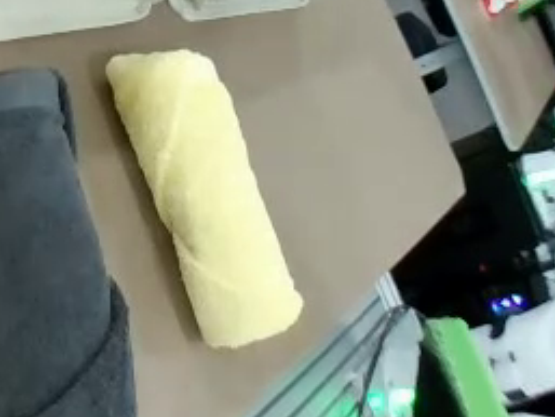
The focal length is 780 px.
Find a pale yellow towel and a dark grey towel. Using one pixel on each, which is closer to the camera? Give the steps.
Pale yellow towel: pixel (201, 191), depth ≈ 53.8 cm
Dark grey towel: pixel (29, 260), depth ≈ 38.8 cm
Depths: 38.8 < 53.8
Closer: dark grey towel
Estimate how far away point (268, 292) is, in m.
0.530
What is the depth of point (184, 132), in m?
0.543
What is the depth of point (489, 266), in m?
2.133
